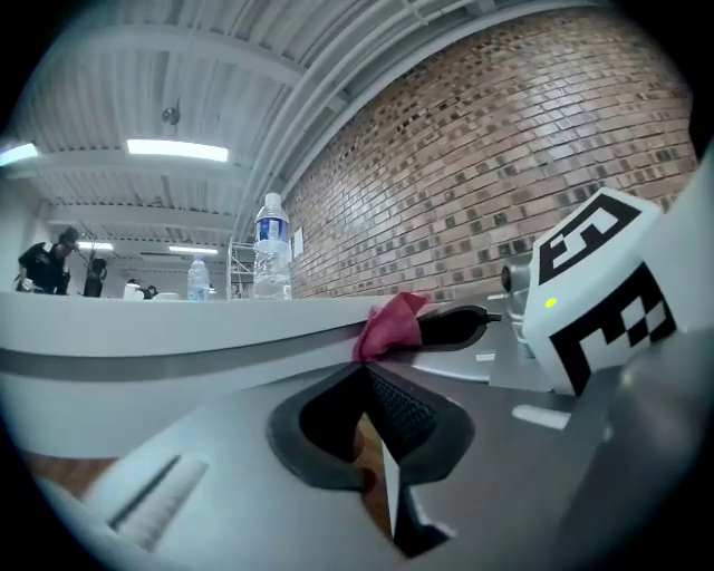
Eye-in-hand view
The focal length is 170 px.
Report the depth value at the surface at (280, 175). Give it in m. Format: JSON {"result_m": 2.15}
I need to know: is the surface at (309, 290) nearer the camera than the surface at (357, 142) is? Format: JSON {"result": false}
Tell me how far into the scene the surface at (343, 142) sits, measured from the camera. Give it in m. Format: JSON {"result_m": 1.27}
Between the surface at (343, 142) and the surface at (309, 290), how far is it? Give it in m. Format: JSON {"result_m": 1.43}
Give me the depth of the surface at (322, 143). Give it in m. Format: JSON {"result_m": 1.52}
